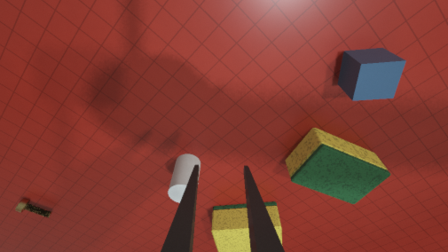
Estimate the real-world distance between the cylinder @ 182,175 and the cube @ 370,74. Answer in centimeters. 20.5 cm
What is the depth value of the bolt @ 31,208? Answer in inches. 13.7 in
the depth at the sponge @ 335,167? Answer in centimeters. 25.5 cm
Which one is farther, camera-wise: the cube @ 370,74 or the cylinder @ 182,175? The cylinder
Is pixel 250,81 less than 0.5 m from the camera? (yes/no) Yes
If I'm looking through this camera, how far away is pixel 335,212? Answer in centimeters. 35.6 cm
